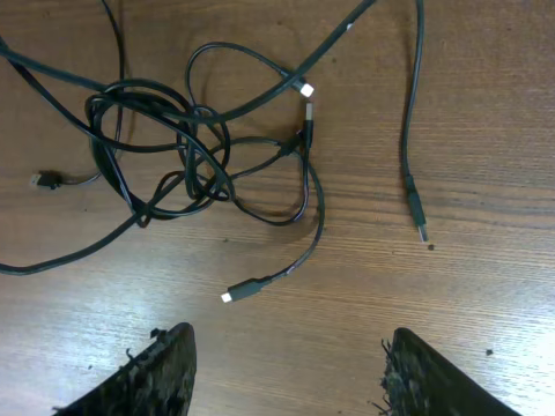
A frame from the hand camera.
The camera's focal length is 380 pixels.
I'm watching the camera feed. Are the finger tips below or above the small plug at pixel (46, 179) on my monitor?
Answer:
below
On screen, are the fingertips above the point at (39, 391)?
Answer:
yes
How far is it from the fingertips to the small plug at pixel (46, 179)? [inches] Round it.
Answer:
roughly 14 inches
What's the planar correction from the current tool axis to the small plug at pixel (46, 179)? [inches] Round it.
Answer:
left: 10 inches, down: 2 inches
